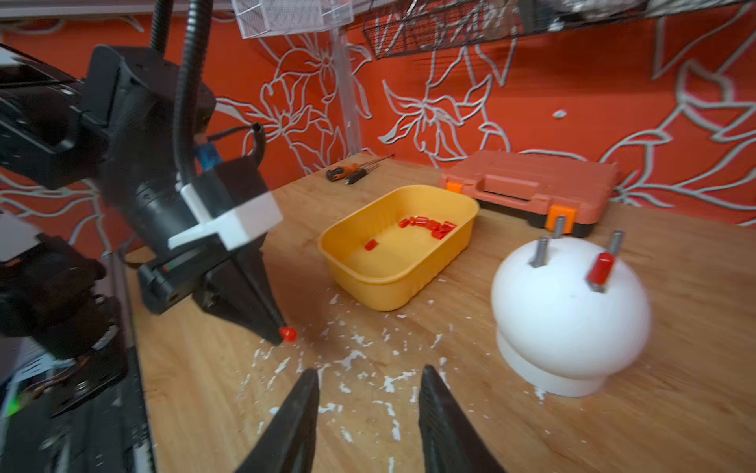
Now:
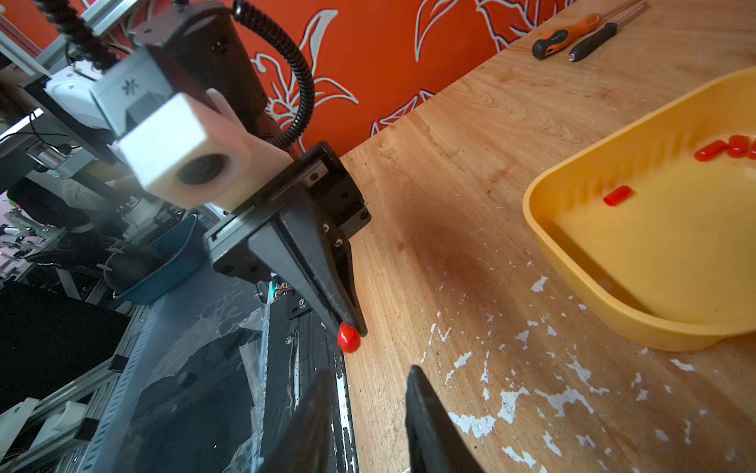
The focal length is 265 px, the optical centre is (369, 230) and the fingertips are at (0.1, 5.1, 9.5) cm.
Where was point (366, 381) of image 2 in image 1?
[179, 428]
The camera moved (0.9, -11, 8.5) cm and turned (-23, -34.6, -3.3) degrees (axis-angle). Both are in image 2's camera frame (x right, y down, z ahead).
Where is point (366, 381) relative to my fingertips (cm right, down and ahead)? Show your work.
Same point in image 1: (179, 428)
Lens distortion: small
With the camera's turn undone = (179, 428) rotated by (23, 34.6, 3.3) degrees = (373, 270)
Disparity in y = 270 - 381 = -111 px
Pixels from centre = 270 - 230 = 40 px
Depth = (focal length * move down - pixels from centre * move ahead) / disparity = (265 * (-11) - 40 * 8.5) / (-111) = (-2915 - 340) / (-111) = -3255 / (-111) = 29.3 cm
Right of the camera ≈ -0.4 cm
Down from the camera ≈ 15.5 cm
Offset = (right, down, depth) - fingertips = (-0.4, 15.5, 29.3) - (0.1, 5.1, 9.5) = (-0.5, 10.4, 19.8) cm
Between the fingers? no
